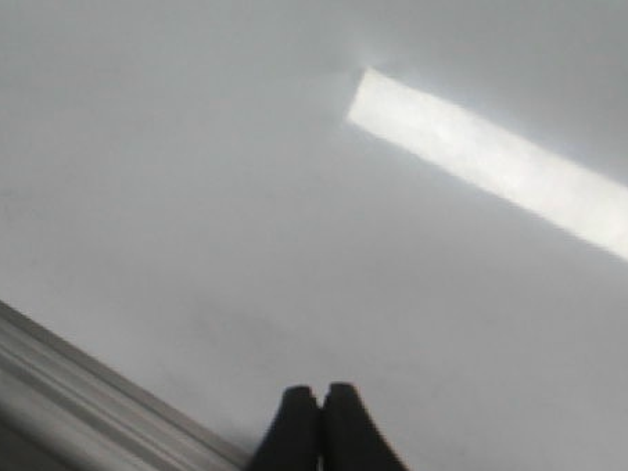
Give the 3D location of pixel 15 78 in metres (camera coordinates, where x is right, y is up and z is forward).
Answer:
(-0.075, 0.040, 0.175)

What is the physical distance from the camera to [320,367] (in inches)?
6.31

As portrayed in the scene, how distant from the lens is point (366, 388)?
0.16 m

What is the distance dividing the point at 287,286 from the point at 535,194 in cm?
6.6

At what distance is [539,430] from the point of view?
0.522 ft

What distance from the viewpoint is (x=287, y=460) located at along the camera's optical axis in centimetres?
8.7

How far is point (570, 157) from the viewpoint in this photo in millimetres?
172

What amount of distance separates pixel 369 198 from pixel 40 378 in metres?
0.09

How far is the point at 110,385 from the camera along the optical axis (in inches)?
6.28

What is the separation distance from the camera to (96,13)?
0.18m

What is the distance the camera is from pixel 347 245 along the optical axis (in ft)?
0.55

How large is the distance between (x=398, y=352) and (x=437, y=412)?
16mm

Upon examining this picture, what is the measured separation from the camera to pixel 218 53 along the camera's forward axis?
17.7 centimetres

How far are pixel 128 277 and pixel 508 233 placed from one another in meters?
0.09

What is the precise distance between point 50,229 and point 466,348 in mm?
104

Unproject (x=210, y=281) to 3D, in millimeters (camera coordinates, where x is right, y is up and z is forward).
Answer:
(-25, -11, 164)

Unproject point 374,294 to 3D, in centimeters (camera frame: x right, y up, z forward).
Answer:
(1.5, -1.4, 16.5)

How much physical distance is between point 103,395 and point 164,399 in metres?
0.02
